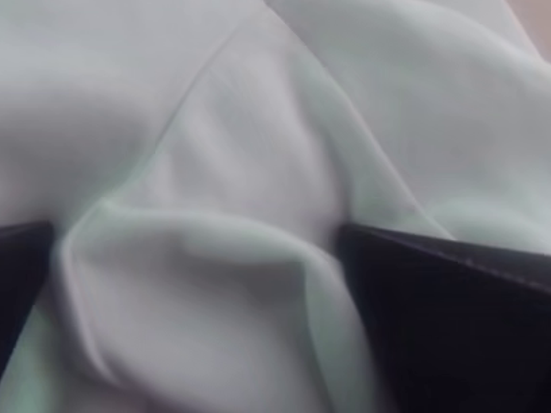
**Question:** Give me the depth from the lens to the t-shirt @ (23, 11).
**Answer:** 8.7 cm

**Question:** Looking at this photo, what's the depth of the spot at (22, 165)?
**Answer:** 8.8 cm

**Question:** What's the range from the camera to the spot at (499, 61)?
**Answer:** 11.2 cm

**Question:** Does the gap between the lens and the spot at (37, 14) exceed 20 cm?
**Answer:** Nope

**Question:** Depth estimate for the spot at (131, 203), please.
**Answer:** 9.3 cm

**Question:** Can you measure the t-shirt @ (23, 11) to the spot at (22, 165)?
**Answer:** 3.6 cm

